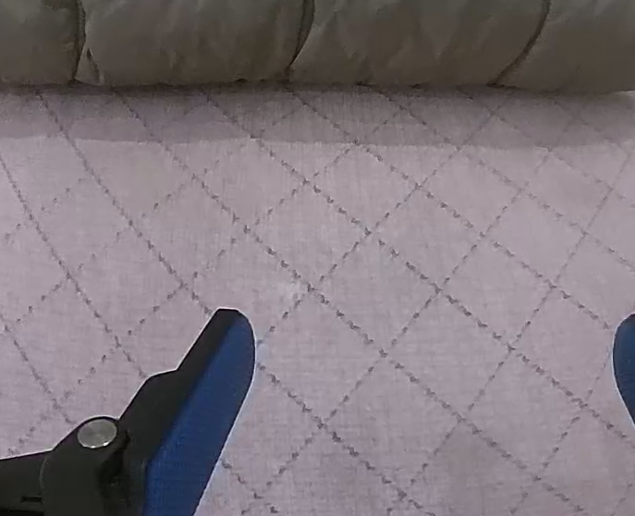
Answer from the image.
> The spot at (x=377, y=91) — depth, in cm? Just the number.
26.7
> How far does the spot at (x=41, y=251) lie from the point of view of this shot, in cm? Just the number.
21.3
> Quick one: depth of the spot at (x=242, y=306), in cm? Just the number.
20.6
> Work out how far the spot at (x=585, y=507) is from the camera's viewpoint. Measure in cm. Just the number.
17.2
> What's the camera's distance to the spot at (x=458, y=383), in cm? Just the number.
19.4
